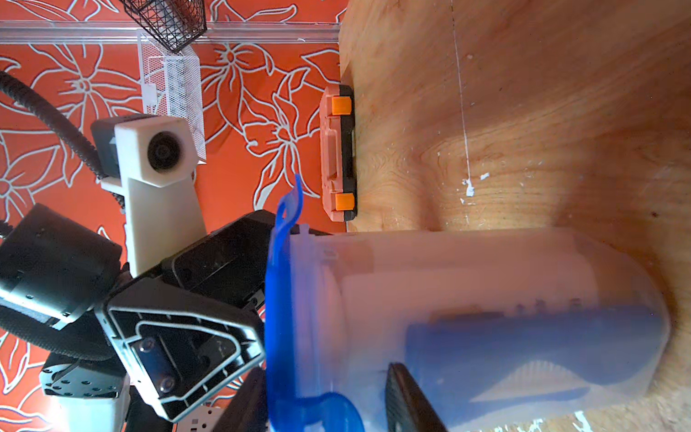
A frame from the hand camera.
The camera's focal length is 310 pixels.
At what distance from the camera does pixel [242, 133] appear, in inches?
31.1
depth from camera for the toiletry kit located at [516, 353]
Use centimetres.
10.9
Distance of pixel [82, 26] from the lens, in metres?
0.679
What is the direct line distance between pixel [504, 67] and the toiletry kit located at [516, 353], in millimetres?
163
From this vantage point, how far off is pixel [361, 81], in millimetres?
569
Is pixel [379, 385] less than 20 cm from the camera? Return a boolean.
True
